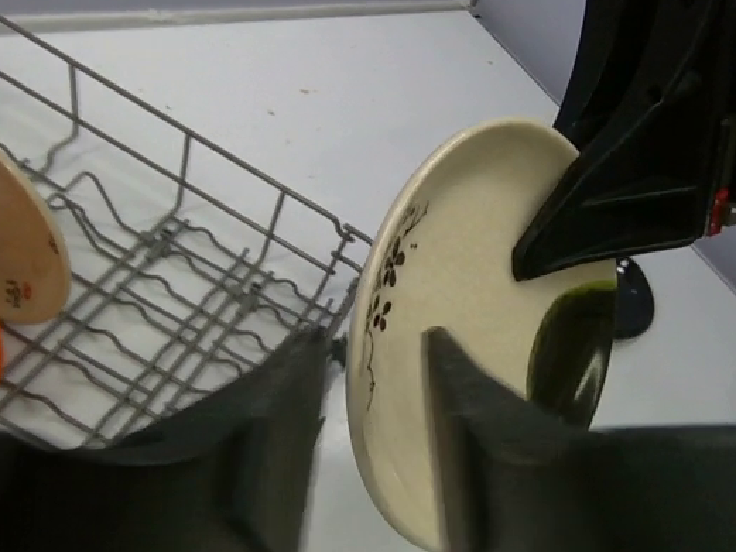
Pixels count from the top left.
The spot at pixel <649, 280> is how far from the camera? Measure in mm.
about 650 millimetres
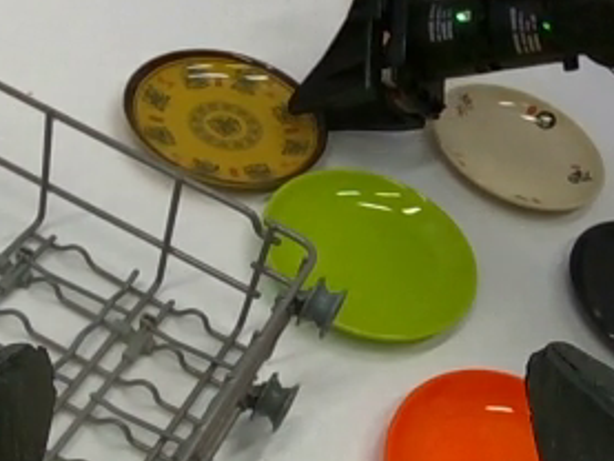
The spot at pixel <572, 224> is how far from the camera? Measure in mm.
about 677 millimetres
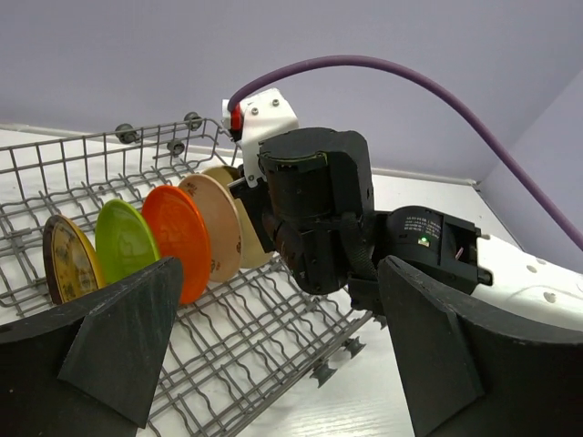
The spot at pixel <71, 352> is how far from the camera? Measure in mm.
about 77 millimetres
